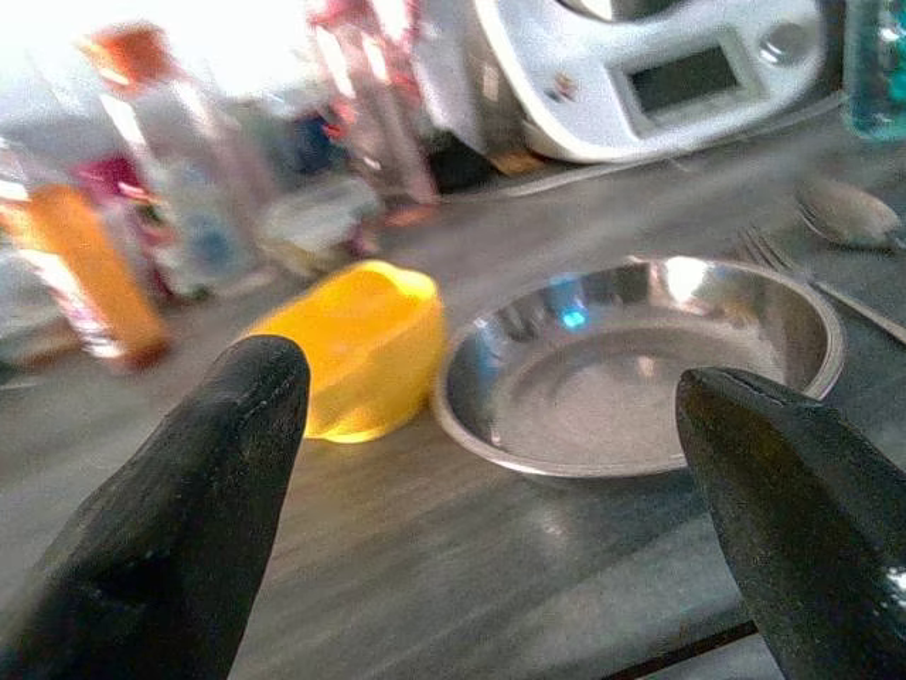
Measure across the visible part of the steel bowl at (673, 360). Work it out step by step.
Physical size ≈ 16.0 cm
Edge pixels: (434, 410), (840, 326)
Apparent size = sqrt((840 - 434)^2 + (410 - 326)^2) = 415 px
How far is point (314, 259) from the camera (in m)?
0.52
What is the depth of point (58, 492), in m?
0.34
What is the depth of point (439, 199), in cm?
66.5
